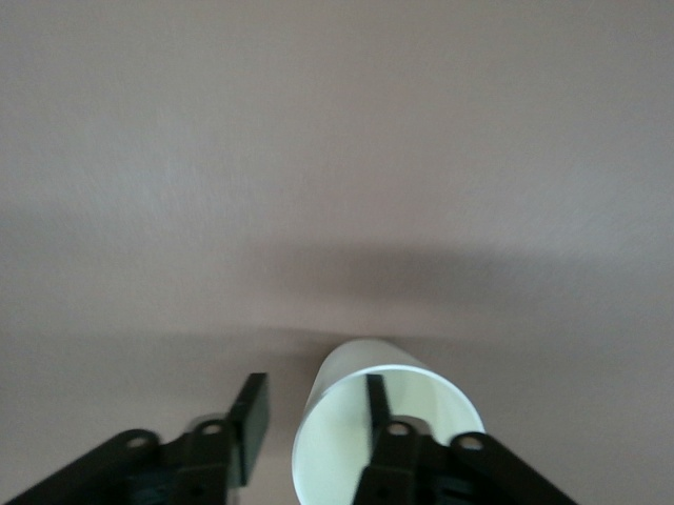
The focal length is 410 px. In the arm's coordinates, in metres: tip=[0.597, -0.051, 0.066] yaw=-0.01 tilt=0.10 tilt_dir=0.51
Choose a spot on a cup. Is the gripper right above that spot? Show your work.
Cup: at (331, 449)
Going straight down, the gripper lands at: (314, 410)
Offset right in the picture ≈ 0.008 m
Offset up in the picture ≈ -0.037 m
Picture right, in the arm's axes = (cos(yaw), sin(yaw)) = (cos(-0.01), sin(-0.01)) = (1.000, -0.010)
Picture up, in the arm's axes = (-sin(yaw), cos(yaw)) = (0.010, 1.000)
Move = offset right · picture right + offset up · picture up = 0.008 · (1.000, -0.010) + (-0.037) · (0.010, 1.000) = (0.008, -0.037) m
New position = tip + move = (0.597, -0.051) + (0.008, -0.037) = (0.605, -0.088) m
Distance to move = √(0.008² + (-0.037)²) = 0.038 m
Lined up (within 0.02 m)? 0.038 ≥ 0.02, so no
